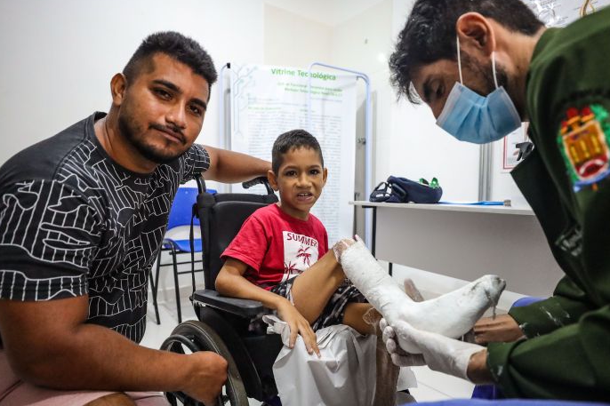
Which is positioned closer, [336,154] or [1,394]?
[1,394]

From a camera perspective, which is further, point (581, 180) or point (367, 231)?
point (367, 231)

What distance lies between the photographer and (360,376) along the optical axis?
39.3 inches

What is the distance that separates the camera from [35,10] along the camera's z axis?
2436 millimetres

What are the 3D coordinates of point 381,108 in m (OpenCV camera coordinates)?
(0.68, -0.84, 3.32)

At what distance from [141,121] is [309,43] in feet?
10.3

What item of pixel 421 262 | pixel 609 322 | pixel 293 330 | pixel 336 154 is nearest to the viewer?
pixel 609 322

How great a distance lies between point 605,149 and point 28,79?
297 cm

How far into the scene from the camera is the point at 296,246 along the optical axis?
1.26m

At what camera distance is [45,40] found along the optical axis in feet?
8.11

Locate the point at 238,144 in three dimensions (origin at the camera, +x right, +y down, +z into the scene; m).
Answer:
(-0.51, -0.45, 2.93)

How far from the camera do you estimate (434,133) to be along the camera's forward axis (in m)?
2.79

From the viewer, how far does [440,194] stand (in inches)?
89.3

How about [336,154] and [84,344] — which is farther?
[336,154]

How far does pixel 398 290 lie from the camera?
2.94 feet

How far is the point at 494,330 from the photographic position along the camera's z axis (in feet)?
2.62

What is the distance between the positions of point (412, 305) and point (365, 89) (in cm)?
293

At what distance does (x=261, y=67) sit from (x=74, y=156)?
7.65ft

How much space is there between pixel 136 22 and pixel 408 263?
101 inches

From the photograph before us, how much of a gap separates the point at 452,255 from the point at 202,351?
5.44 ft

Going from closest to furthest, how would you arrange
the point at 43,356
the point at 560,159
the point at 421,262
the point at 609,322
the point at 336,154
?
1. the point at 609,322
2. the point at 560,159
3. the point at 43,356
4. the point at 421,262
5. the point at 336,154

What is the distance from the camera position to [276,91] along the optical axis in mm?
3012

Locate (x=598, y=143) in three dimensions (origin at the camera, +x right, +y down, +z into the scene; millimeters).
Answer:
(336, -68, 415)
